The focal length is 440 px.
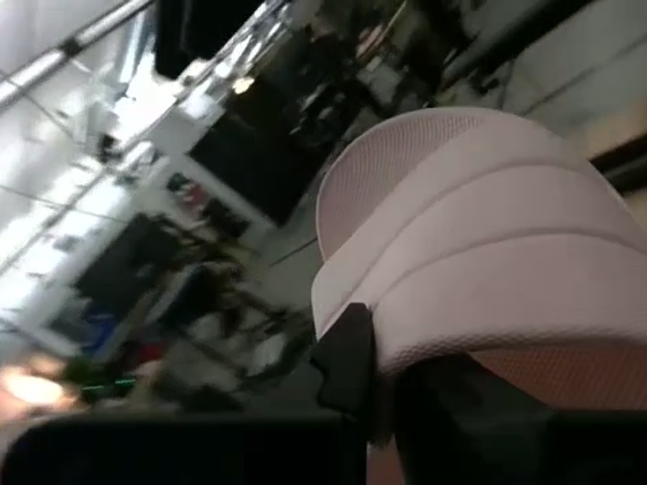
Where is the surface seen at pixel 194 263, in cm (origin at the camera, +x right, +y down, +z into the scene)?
(-90.0, 14.8, 307.8)

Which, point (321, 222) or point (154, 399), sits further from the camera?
point (154, 399)

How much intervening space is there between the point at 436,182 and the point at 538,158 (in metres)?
0.027

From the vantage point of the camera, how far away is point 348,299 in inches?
4.85

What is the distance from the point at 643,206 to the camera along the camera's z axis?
0.460 meters

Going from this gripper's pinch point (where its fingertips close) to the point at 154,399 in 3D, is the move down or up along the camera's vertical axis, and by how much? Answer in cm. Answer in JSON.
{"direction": "down", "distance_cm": 99.5}

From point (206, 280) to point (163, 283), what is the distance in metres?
0.289

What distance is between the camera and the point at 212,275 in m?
3.150

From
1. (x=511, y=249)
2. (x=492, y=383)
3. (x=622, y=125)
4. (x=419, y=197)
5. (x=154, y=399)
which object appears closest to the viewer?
(x=492, y=383)

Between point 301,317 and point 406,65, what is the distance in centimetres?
266.6

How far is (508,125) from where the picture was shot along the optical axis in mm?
127

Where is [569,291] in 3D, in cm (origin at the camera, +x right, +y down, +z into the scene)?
(4.6, 0.9, 8.0)

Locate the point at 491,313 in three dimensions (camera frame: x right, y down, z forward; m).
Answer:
(0.031, 0.013, 0.079)

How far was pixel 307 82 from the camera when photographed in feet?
14.494

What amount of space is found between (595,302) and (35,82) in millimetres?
3275

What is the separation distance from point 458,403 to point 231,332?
3618 millimetres

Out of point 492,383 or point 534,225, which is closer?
point 492,383

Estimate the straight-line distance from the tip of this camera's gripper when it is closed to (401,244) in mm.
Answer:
22

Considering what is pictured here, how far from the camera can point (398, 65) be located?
426.0cm

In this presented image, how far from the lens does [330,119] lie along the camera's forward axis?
14.857 feet

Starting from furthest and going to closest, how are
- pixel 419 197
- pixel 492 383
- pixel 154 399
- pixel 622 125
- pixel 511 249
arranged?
pixel 154 399, pixel 622 125, pixel 419 197, pixel 511 249, pixel 492 383

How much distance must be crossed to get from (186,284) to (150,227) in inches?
18.30

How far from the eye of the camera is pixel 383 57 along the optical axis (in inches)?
166.90

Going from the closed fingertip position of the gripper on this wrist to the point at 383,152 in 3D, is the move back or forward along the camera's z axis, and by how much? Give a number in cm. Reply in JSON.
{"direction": "forward", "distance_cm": 4.4}

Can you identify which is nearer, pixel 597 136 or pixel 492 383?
pixel 492 383

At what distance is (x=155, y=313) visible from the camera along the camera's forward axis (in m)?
3.066

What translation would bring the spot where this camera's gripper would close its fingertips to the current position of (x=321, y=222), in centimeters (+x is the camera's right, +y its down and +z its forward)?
(-1.3, -2.7, 5.8)
